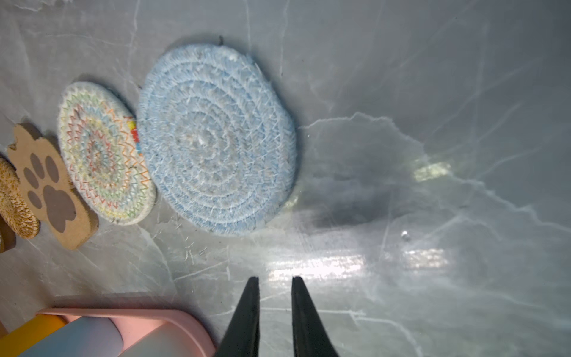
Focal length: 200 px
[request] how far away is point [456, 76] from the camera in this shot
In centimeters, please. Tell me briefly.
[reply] The range from the camera to point [456, 76] is 7 cm.
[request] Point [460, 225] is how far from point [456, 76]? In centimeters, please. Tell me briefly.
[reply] The actual distance between point [456, 76] and point [460, 225] is close to 6 cm.
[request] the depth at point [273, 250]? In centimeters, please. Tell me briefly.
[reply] The camera sees point [273, 250] at a depth of 13 cm.
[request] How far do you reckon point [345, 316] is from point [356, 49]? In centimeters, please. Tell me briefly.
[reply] A string stretched from point [345, 316] to point [356, 49] would measure 14 cm.
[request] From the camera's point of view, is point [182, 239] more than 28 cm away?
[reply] no
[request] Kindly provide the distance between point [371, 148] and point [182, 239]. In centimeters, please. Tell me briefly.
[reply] The estimated distance from point [182, 239] to point [371, 148] is 15 cm.
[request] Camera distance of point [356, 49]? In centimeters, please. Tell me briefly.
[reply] The distance from the camera to point [356, 49] is 8 cm.
